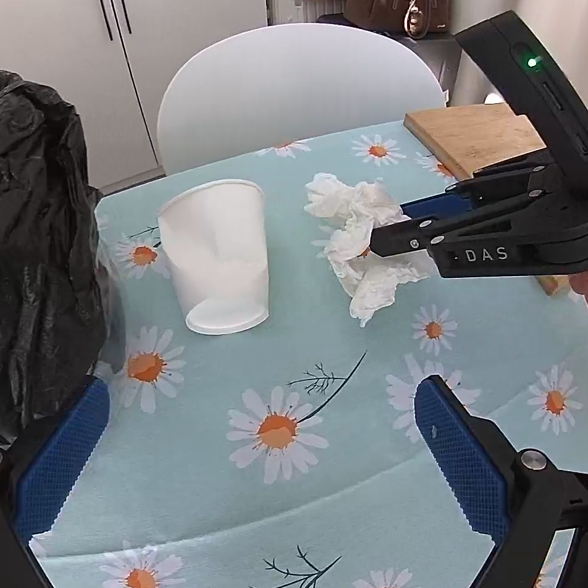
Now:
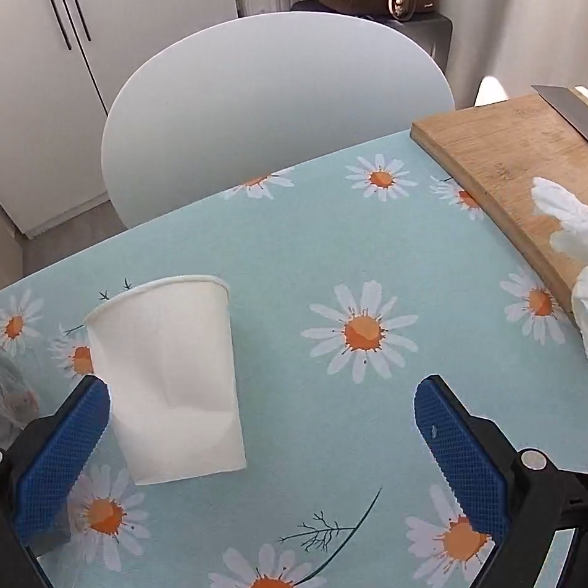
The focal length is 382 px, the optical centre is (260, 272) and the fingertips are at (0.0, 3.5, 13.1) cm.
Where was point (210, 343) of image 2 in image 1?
[250, 223]
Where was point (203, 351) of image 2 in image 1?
[245, 227]
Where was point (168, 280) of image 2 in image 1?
[221, 182]
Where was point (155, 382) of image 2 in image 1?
[209, 244]
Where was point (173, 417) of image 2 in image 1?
[220, 266]
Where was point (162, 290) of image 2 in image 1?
[216, 188]
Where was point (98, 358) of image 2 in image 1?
[165, 235]
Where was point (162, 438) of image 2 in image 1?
[212, 278]
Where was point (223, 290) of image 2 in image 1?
[259, 195]
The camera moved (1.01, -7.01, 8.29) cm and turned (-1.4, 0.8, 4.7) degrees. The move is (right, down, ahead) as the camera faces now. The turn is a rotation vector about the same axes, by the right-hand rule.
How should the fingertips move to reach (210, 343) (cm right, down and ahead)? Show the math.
In image 1: (250, 223)
Lens distortion: small
Corrected for the turn = (250, 223) rotated by (1.4, -0.8, -4.7) degrees = (240, 215)
Parallax in y = 215 − 343 = -128 px
Pixels from centre = 215 − 272 = -57 px
Depth = (focal length × move down − pixels from centre × move ahead) / parallax = (382 × (-7.01) − (-57) × 8.29) / (-128) = (-2677.82 − (-472.53)) / (-128) = -2205.29 / (-128) = 17.2 cm
Right of the camera = (x − centre x) × depth / focal length = (210 − 260) × 17.2 / 382 = -2.3 cm
Down from the camera = (y − centre y) × depth / focal length = (343 − 272) × 17.2 / 382 = 3.2 cm
From the fingertips = (right, down, depth) − fingertips = (-2.3, 3.2, 17.2) − (0.0, 3.5, 13.1) = (-2.3, -0.3, 4.1) cm
Between the fingers? no
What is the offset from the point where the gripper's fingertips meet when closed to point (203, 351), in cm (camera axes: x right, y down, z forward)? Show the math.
In image 1: (245, 227)
Lens distortion: small
Corrected for the turn = (245, 227) rotated by (1.4, -0.8, -4.7) degrees = (236, 219)
Parallax in y = 219 − 351 = -132 px
Pixels from centre = 219 − 272 = -53 px
Depth = (focal length × move down − pixels from centre × move ahead) / parallax = (382 × (-7.01) − (-53) × 8.29) / (-132) = (-2677.82 − (-439.37)) / (-132) = -2238.45 / (-132) = 17.0 cm
Right of the camera = (x − centre x) × depth / focal length = (203 − 260) × 17.0 / 382 = -2.5 cm
Down from the camera = (y − centre y) × depth / focal length = (351 − 272) × 17.0 / 382 = 3.5 cm
From the fingertips = (right, down, depth) − fingertips = (-2.5, 3.5, 17.0) − (0.0, 3.5, 13.1) = (-2.5, 0.0, 3.9) cm
Between the fingers? no
